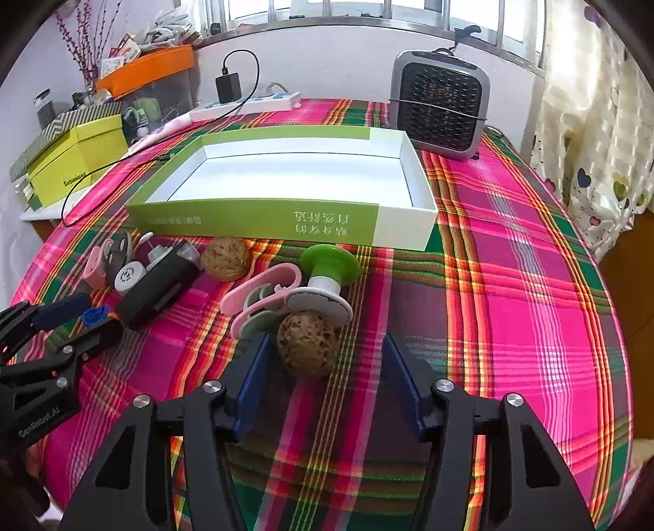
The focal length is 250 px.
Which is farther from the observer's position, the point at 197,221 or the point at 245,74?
the point at 245,74

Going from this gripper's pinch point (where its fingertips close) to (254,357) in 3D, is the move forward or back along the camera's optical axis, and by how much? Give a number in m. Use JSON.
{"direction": "back", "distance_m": 0.036}

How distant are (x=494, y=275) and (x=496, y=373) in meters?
0.073

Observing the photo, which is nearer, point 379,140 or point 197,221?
point 197,221

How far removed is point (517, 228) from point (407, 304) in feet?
0.499

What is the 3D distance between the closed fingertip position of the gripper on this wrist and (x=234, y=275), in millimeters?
67

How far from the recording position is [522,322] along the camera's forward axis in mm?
127

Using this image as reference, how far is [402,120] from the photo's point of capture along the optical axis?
9.67 inches

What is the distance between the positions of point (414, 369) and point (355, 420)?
41 millimetres

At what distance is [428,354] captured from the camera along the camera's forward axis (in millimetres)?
121

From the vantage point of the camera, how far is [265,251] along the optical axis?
0.167 metres

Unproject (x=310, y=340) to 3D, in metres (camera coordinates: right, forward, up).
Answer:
(-0.006, 0.099, -0.027)

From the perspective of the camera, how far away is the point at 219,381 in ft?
0.248

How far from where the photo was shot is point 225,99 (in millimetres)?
407

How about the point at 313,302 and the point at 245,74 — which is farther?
the point at 245,74

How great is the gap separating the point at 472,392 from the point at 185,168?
1.056ft

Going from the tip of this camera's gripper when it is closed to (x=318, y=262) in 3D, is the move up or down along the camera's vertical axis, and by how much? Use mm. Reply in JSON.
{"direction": "up", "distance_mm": 43}

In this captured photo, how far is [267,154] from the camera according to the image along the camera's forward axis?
26.0 cm

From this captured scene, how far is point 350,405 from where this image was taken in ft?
0.349

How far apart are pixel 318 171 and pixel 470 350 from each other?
0.663 ft

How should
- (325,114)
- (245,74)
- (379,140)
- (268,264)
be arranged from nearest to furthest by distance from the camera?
(268,264) < (379,140) < (325,114) < (245,74)

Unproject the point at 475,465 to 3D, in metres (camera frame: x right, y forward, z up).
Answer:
(0.074, 0.079, -0.094)

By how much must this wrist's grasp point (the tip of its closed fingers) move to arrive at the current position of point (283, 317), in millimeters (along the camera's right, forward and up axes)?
(-23, 3, 13)

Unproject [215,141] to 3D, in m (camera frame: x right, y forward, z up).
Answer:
(-0.131, 0.250, 0.159)

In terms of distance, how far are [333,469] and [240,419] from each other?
0.180ft

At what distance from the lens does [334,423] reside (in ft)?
0.332

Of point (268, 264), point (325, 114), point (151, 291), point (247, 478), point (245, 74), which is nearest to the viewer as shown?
point (247, 478)
